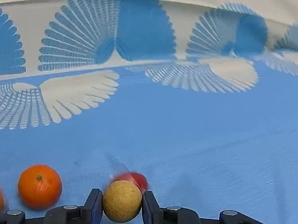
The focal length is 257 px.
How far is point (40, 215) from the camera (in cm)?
19.4
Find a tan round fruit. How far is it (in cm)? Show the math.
Position in the image: (122, 201)
Edge pixels: (122, 180), (122, 223)
Size in the image = 223 − 180 = 43 px
Physical size ≈ 2.4 cm
Distance from the camera = focal length × physical size / size in the image = 257 × 2.4 / 43 = 14.3 cm
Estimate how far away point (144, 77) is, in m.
0.426
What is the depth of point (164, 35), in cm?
49.2
